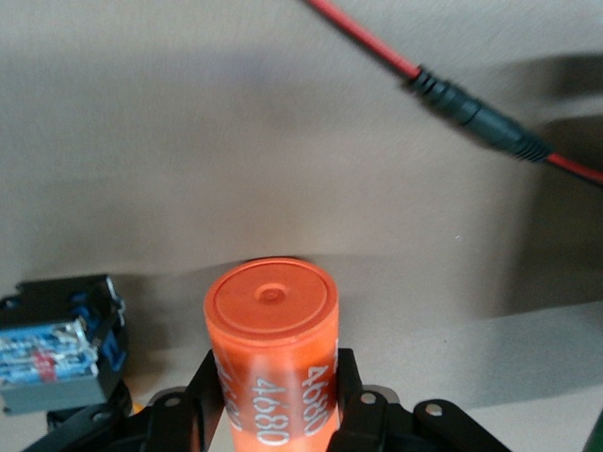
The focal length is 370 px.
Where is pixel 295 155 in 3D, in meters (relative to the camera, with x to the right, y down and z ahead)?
(-0.003, -0.026, 0.128)

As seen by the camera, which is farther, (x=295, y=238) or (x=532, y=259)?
(x=532, y=259)

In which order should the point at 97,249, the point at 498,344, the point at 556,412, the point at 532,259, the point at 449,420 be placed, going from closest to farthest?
the point at 449,420, the point at 97,249, the point at 532,259, the point at 498,344, the point at 556,412

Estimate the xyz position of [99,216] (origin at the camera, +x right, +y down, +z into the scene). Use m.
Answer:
(-0.073, -0.005, 0.129)

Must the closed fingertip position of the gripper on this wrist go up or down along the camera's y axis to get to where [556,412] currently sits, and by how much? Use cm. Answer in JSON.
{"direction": "down", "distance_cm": 5.0}

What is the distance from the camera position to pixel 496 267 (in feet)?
0.54

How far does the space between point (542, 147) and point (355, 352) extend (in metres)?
0.12

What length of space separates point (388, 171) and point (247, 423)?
0.334ft

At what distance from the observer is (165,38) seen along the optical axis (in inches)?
4.18

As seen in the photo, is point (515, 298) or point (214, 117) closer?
point (214, 117)

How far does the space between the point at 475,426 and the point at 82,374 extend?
0.413 ft

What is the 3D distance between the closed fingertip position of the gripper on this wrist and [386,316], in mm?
54

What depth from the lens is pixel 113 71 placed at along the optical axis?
0.11 metres

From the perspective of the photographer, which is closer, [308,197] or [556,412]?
[308,197]

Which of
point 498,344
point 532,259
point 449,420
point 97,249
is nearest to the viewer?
point 449,420

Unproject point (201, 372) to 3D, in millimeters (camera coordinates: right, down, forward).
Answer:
(-39, 54, 137)

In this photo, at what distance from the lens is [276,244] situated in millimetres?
144

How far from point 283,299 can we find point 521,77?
0.367 ft

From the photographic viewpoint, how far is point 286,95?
118mm

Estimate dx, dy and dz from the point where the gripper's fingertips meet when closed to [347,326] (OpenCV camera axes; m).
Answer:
(0.030, -0.018, 0.005)

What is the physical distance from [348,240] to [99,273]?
98 mm

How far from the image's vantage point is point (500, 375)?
20.0 cm

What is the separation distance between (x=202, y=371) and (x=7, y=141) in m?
0.10

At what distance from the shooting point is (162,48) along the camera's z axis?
0.11 meters

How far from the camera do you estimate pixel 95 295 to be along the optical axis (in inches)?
5.18

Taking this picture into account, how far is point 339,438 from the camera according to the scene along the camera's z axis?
8.9 centimetres

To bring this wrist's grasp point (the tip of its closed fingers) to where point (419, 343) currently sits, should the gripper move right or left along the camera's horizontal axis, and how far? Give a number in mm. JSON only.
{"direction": "right", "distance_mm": 68}
